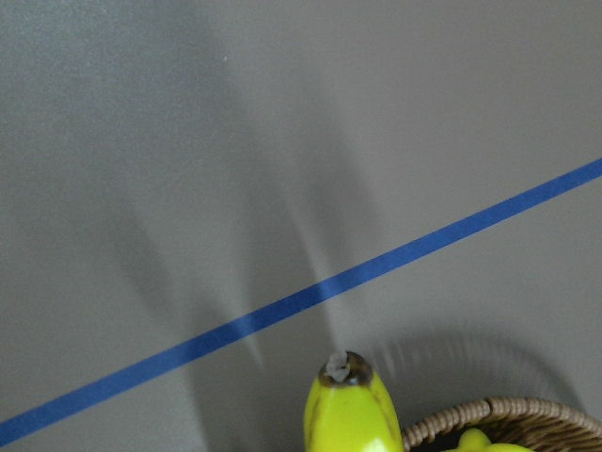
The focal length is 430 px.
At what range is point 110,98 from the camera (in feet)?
0.646

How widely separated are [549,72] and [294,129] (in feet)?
0.516

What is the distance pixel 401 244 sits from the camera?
0.764ft

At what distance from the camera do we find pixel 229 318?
8.35 inches

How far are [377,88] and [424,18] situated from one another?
0.156ft

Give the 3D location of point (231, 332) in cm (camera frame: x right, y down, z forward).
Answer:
(-3.4, 5.3, 21.3)

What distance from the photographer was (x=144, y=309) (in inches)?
7.98

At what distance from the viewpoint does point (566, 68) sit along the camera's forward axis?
255mm

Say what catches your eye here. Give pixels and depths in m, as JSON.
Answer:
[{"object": "basket", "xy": [475, 414], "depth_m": 0.193}]

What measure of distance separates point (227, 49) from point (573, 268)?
0.767ft

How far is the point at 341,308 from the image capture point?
22.6 centimetres

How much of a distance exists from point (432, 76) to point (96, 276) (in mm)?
197

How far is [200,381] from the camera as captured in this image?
0.210 meters

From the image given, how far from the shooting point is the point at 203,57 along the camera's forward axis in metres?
0.206

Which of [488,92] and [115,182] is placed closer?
[115,182]

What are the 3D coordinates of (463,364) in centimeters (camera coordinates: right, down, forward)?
(9.1, 7.9, 24.3)

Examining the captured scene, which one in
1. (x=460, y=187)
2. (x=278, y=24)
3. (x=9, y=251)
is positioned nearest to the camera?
(x=9, y=251)
